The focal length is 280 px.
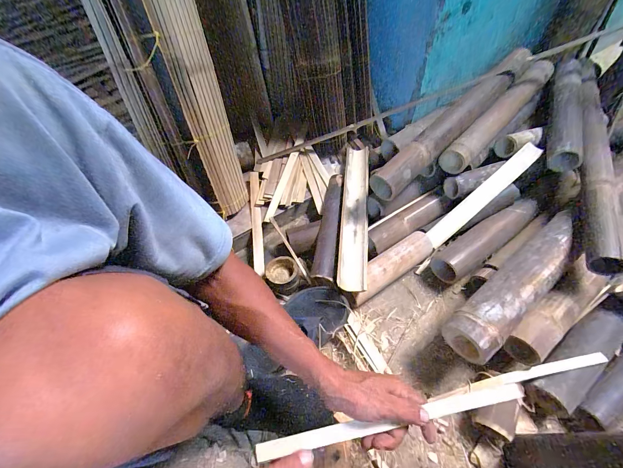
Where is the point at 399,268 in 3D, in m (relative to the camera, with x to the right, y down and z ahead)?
(0.208, 0.081, 0.657)

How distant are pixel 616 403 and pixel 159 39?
1.02m

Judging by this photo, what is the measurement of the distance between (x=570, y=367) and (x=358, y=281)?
0.40 m

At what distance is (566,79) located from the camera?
0.79 meters

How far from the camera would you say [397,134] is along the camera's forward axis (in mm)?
781

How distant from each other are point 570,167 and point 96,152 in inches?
35.32

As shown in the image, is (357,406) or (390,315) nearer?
(357,406)

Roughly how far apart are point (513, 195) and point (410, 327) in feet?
1.43

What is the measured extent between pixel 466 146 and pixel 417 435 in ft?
2.15

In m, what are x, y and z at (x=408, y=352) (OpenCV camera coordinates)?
(0.210, 0.256, 0.598)

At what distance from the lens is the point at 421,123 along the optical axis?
77.5cm

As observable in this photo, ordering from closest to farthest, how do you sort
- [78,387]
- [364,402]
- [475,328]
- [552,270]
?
[78,387], [364,402], [475,328], [552,270]

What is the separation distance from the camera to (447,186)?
0.73 meters

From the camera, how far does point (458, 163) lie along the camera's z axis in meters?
0.71

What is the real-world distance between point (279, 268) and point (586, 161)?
72.8cm

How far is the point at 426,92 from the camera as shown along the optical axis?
2.781ft

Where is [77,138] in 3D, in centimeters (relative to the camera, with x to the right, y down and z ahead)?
(-13.5, -5.5, 16.0)

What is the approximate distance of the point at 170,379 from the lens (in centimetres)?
14.4

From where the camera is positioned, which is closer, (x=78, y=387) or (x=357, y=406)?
(x=78, y=387)

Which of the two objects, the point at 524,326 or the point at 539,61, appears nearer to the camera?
the point at 524,326

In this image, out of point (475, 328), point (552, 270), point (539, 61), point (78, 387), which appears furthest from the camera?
point (539, 61)

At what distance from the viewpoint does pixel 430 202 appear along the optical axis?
740 mm

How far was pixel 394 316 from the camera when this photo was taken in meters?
0.64
